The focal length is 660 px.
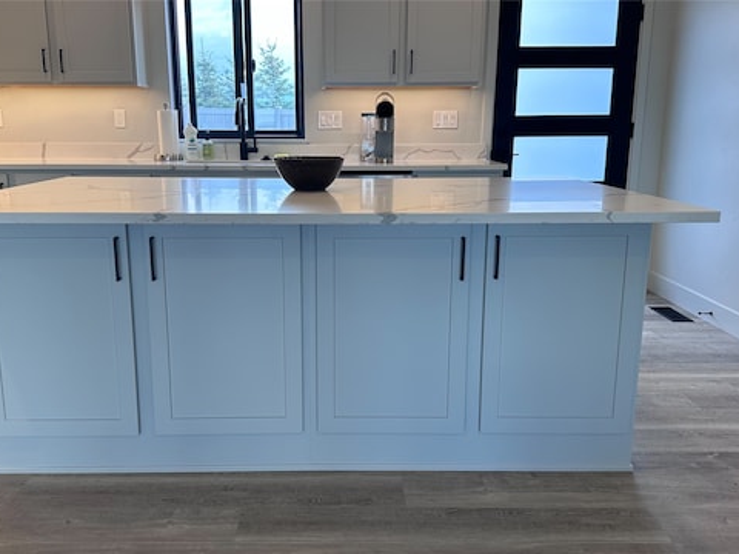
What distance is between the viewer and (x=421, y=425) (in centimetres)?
218

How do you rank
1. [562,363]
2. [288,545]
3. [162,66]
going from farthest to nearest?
1. [162,66]
2. [562,363]
3. [288,545]

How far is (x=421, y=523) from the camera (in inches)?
75.3

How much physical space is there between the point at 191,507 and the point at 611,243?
58.8 inches

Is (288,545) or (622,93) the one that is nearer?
(288,545)

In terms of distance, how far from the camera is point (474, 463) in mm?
2221

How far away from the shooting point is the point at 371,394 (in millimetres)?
2142

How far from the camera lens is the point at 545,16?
4.44 m

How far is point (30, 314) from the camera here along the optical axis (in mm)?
2007

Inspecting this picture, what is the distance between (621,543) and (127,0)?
3952 millimetres

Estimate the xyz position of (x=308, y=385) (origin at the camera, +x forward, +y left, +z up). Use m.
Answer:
(2.12, 0.20, -0.35)

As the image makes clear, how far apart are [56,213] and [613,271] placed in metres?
1.63

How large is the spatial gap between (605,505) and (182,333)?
1.39 metres

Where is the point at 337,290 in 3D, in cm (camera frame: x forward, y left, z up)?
(205, 10, -4)

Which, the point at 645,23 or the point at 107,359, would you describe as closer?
the point at 107,359

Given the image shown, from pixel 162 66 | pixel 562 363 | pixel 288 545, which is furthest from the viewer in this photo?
pixel 162 66

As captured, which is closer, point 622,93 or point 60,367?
point 60,367

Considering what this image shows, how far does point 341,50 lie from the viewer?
13.7 ft

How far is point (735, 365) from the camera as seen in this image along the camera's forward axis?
3.26 m

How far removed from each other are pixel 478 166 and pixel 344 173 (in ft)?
2.68

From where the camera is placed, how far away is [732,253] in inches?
149

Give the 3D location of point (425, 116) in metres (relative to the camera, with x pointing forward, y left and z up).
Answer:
(4.57, -0.38, 1.10)

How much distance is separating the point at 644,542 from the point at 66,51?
4.07 m
